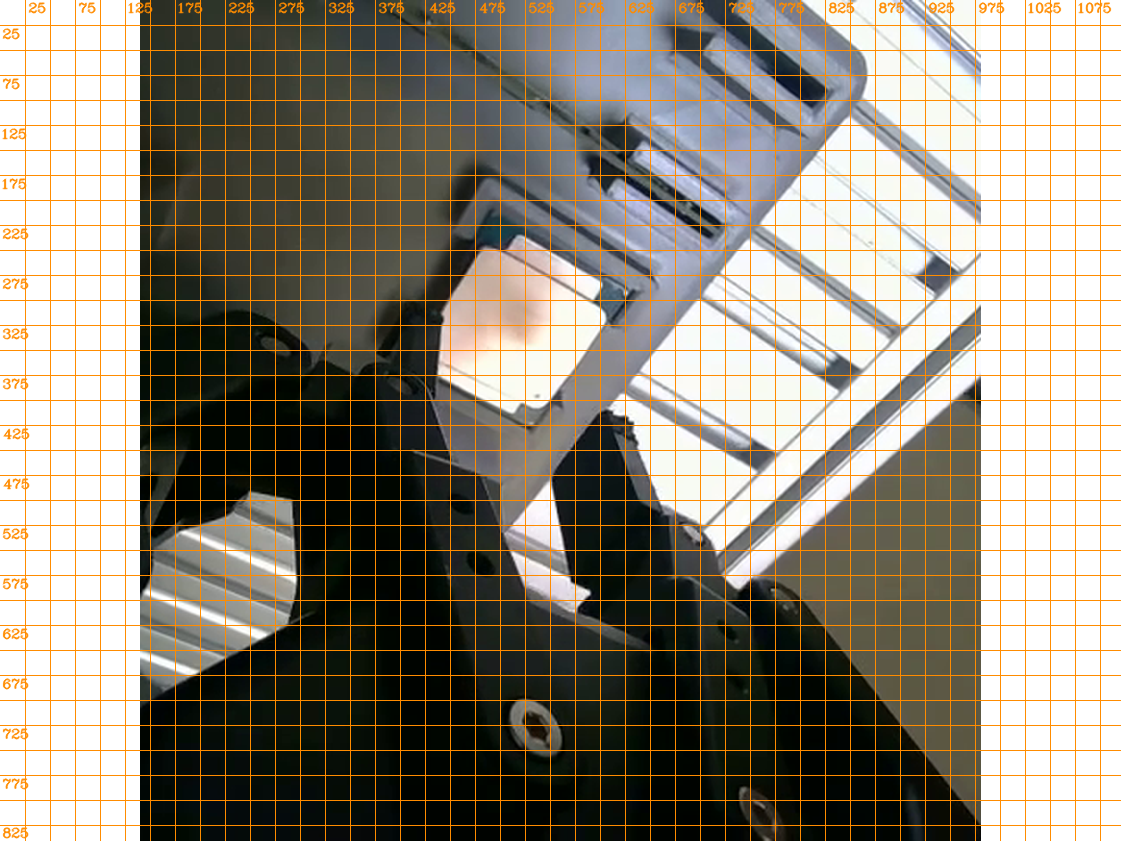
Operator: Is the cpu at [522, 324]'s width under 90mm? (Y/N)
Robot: Y.
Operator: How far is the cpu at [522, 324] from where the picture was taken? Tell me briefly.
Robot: Looking through the camera, the cpu at [522, 324] is about 196mm away.
